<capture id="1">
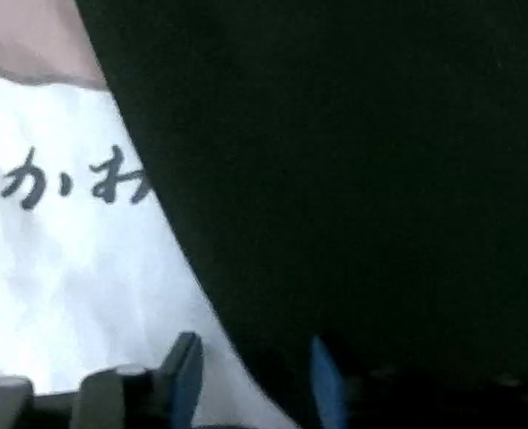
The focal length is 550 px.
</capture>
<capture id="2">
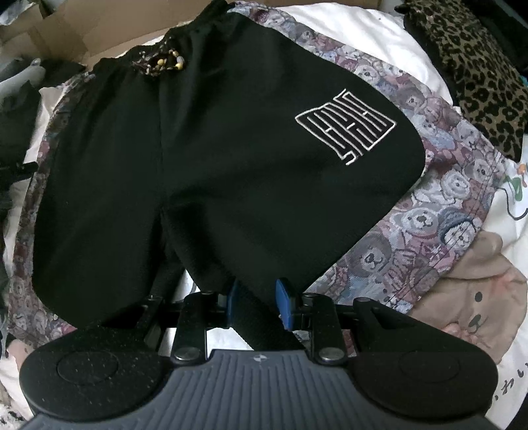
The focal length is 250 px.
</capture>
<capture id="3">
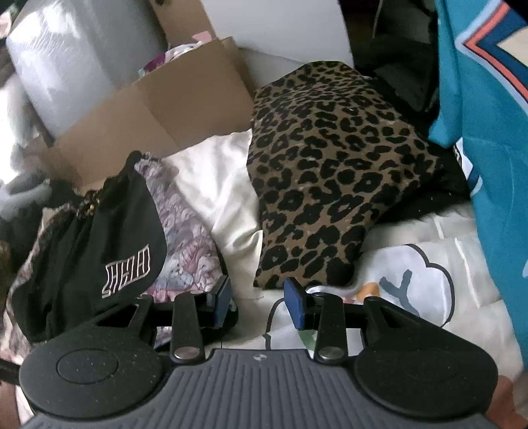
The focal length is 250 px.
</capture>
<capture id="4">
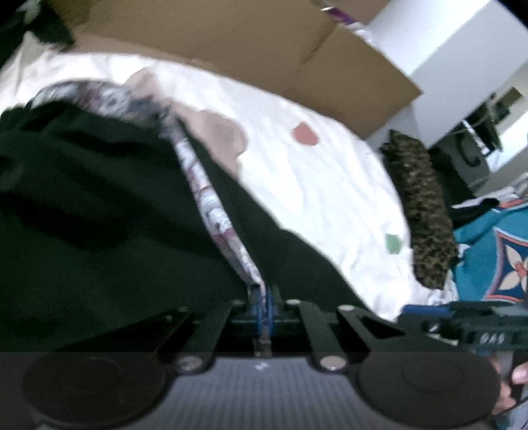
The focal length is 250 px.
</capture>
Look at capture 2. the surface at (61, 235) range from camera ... 24.9 cm
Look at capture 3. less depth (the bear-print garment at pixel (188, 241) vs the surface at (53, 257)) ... the bear-print garment at pixel (188, 241)
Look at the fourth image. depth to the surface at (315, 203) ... 36.7 cm
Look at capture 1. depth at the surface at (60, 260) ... 15.7 cm
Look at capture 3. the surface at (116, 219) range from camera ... 42.1 cm
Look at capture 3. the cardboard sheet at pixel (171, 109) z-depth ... 49.6 cm
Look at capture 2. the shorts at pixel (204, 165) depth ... 24.2 cm
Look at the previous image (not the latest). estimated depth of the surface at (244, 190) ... 32.7 cm
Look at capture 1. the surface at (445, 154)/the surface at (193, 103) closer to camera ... the surface at (193, 103)
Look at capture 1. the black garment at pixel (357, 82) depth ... 20.2 cm
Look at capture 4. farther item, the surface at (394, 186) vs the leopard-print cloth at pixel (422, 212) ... the surface at (394, 186)
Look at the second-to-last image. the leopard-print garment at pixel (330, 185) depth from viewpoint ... 24.4 cm
